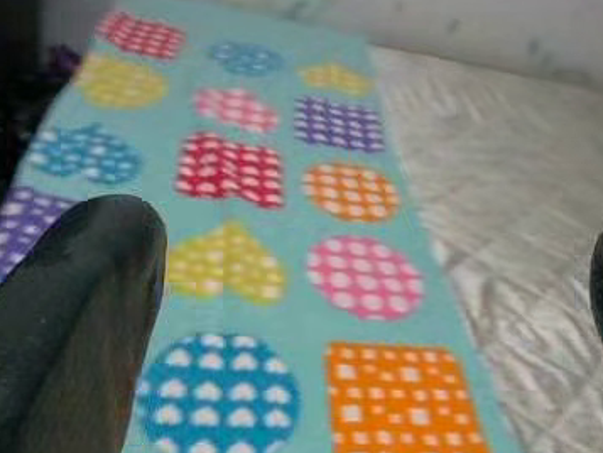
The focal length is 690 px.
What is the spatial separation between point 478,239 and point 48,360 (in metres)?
0.820

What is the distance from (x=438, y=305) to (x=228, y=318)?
0.743ft

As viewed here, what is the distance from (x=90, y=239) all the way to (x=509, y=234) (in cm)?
84.1

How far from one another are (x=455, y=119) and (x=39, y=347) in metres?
1.117

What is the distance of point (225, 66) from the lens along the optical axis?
107.2 cm

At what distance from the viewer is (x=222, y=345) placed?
24.36 inches

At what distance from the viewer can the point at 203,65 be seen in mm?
1056

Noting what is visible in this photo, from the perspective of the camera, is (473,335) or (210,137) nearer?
(473,335)

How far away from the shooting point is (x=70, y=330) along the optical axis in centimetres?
6.8

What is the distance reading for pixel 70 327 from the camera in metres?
0.069

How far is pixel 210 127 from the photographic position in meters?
0.914

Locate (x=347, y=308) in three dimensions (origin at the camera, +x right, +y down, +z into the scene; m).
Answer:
(0.046, 0.082, 0.694)

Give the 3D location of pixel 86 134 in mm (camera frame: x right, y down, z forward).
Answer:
(-255, -110, 830)

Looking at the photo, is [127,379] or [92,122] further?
[92,122]

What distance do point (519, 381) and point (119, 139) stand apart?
532mm

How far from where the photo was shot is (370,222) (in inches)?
32.52

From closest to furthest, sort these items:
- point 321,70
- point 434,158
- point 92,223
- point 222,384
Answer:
point 92,223 → point 222,384 → point 434,158 → point 321,70

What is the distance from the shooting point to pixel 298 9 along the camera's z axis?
4.337 ft

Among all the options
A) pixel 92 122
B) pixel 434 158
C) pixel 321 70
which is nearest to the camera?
pixel 92 122

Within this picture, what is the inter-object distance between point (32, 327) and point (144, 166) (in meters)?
0.763

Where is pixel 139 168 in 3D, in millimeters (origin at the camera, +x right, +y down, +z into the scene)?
(-187, -67, 805)

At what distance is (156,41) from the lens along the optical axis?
3.536ft
